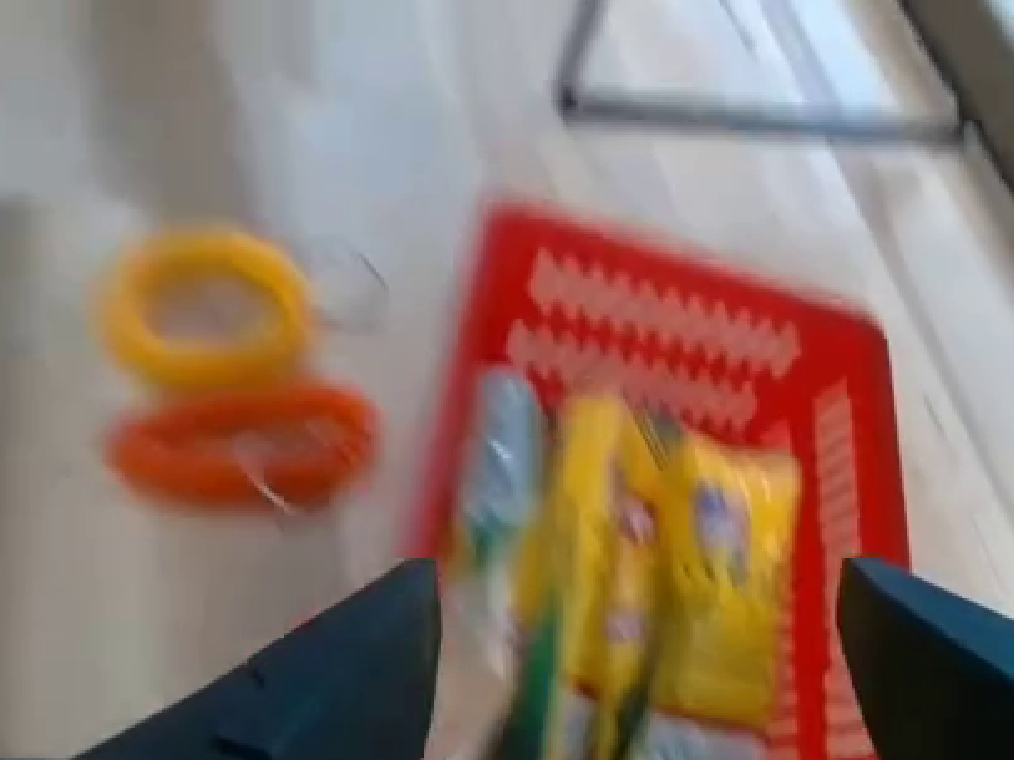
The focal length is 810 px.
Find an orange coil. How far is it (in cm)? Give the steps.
Pixel: (178, 457)
Edge pixels: (108, 446), (374, 446)
Apparent span = 374 - 108 = 266 px
Real span ≈ 6.5 cm
Depth = focal length · real span / apparent span = 810 · 6.5 / 266 = 19.8 cm
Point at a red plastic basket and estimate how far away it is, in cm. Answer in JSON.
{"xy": [594, 310], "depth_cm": 22.3}
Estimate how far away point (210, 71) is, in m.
0.266
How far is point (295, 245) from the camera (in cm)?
24.4
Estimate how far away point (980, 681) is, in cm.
7.5
